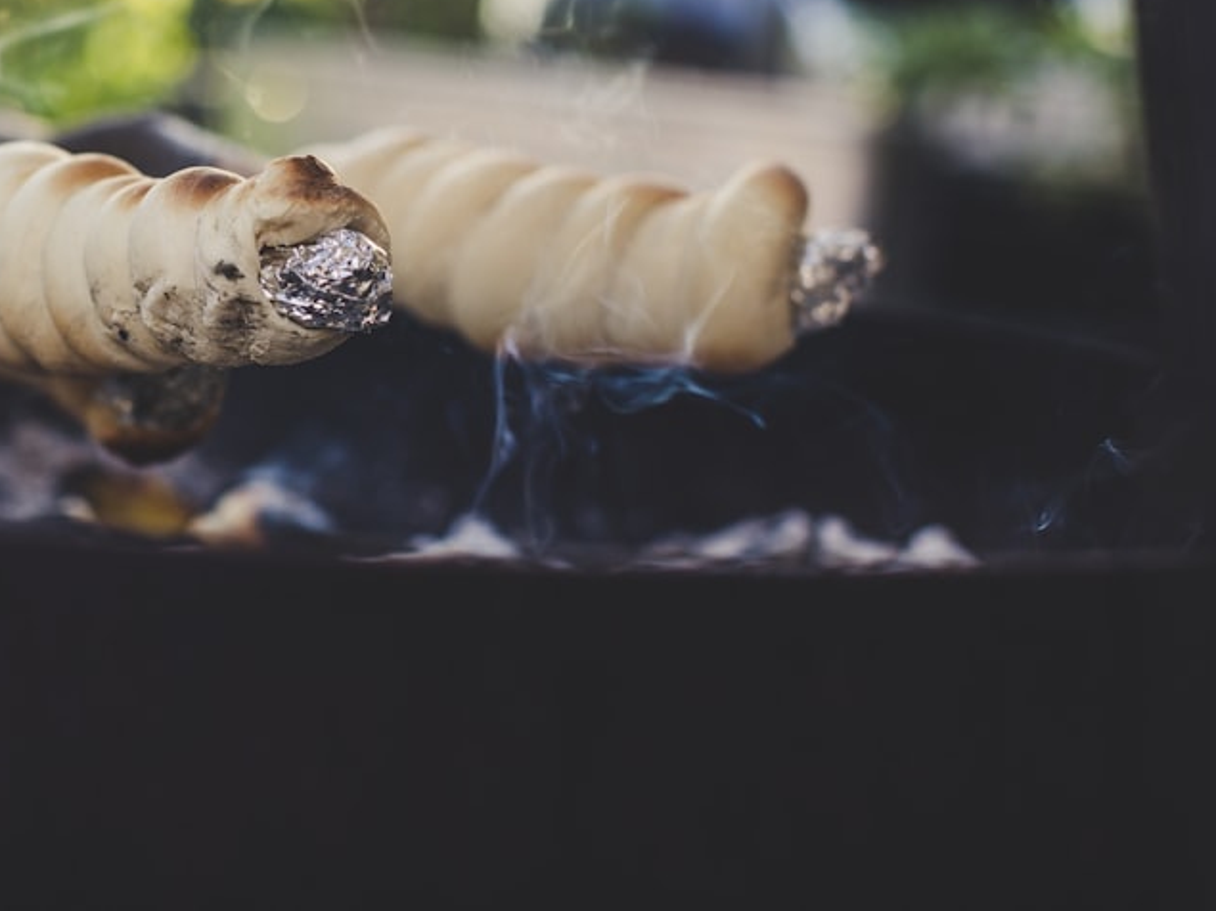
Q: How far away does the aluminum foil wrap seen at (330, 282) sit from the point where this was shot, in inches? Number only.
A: 17.0
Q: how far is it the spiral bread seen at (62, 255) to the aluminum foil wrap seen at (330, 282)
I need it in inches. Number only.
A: 3.0
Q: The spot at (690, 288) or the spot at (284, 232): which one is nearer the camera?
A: spot at (284, 232)
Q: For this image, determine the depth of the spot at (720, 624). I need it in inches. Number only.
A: 19.2
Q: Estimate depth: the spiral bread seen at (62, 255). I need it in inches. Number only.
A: 18.7
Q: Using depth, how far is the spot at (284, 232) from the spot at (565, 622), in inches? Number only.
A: 5.0
